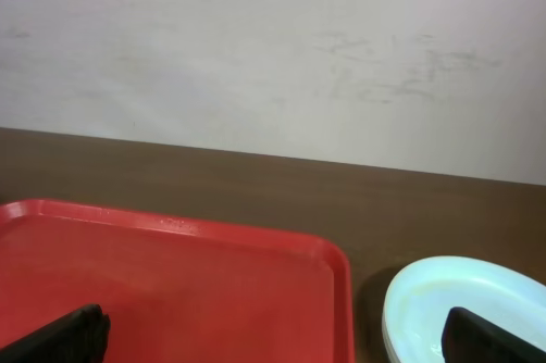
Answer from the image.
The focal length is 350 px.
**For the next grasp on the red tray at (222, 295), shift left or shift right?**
left

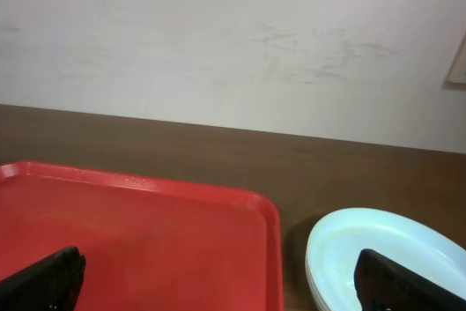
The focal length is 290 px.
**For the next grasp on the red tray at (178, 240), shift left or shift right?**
left

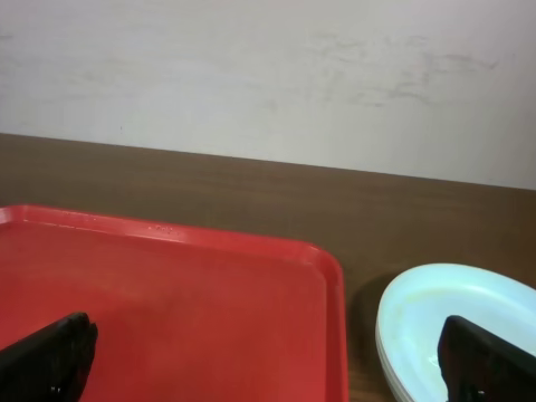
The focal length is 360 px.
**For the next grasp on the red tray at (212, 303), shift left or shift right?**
left

